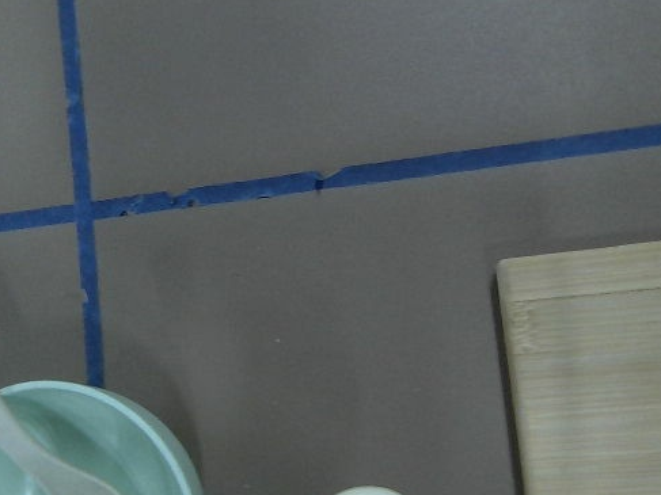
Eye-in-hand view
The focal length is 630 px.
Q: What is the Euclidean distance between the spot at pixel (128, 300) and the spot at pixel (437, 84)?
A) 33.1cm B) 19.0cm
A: B
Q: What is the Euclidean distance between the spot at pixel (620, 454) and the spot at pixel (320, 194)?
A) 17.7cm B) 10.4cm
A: A
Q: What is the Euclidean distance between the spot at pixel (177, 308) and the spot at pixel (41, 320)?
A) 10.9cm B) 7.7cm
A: B
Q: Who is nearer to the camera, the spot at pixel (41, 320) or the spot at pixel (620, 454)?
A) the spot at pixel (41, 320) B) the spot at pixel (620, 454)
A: B
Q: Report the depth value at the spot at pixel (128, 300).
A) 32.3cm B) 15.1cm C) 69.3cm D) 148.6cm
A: A
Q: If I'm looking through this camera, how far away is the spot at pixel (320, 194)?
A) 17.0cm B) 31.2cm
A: B
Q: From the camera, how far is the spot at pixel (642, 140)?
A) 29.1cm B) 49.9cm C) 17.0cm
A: A
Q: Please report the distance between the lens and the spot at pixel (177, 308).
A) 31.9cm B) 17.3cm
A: A
